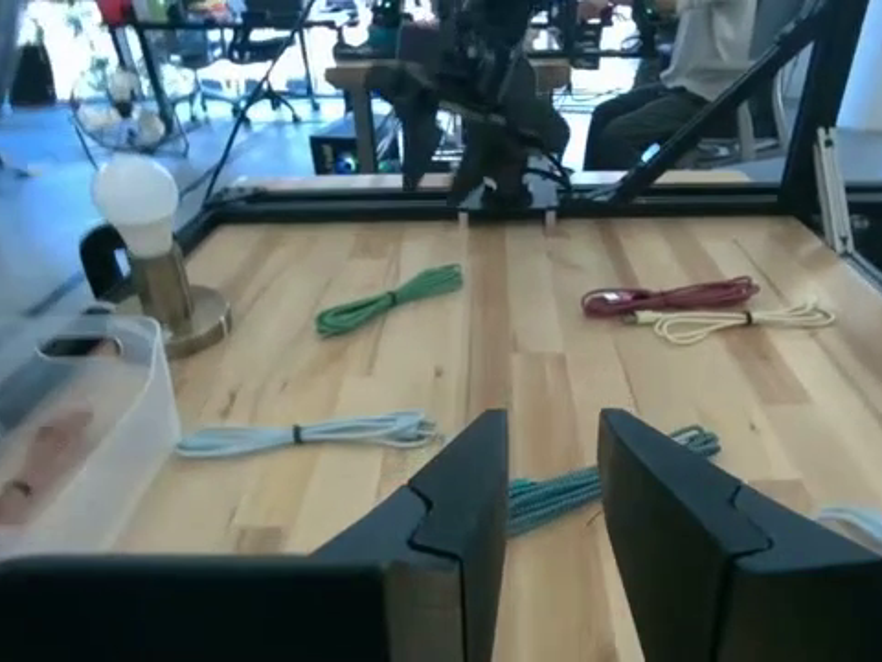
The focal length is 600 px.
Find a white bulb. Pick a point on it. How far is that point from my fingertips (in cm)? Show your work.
Where the fingertips would meet: pixel (557, 441), depth ~ 11.0 cm
White bulb: pixel (136, 190), depth ~ 44.4 cm
Ahead = object depth - fingertip depth = 44.4 - 11.0 = 33.4 cm
Right of the fingertips ~ -28.5 cm
Down from the fingertips ~ -12.9 cm
Straight-line distance = sqrt(ahead**2 + right**2 + down**2) = sqrt(33.4**2 + (-28.5)**2 + (-12.9)**2) = 45.8 cm
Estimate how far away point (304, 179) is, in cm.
85.5
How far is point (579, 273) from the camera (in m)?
0.61
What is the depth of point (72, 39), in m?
3.83
